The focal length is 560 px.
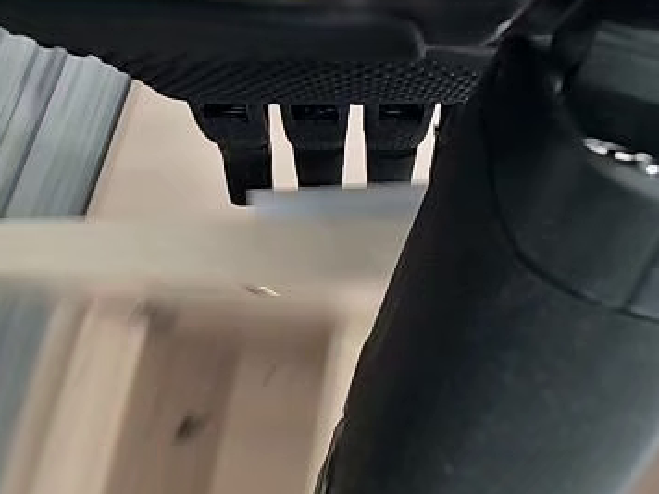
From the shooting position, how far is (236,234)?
0.15 metres

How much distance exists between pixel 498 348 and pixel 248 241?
0.10 m

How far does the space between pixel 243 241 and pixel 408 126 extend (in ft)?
0.18

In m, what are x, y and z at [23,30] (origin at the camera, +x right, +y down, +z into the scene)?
(-0.034, -0.024, 0.063)

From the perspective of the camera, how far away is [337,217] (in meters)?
0.14

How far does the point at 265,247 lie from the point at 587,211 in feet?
0.34

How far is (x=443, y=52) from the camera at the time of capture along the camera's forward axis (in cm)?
6.6

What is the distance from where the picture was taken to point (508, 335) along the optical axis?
0.06 meters

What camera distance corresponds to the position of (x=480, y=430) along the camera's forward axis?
0.06m

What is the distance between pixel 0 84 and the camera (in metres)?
0.72

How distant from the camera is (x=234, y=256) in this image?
0.15m

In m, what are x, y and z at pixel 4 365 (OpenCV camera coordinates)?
(-0.409, 0.147, 0.748)

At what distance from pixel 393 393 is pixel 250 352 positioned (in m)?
0.59

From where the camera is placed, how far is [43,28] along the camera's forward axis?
0.199 feet

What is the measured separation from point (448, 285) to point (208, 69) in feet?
0.17

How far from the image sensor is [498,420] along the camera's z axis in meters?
0.06

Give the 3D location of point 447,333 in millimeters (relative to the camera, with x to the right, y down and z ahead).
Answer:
(13, 9, 62)

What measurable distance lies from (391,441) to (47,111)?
83.2 cm
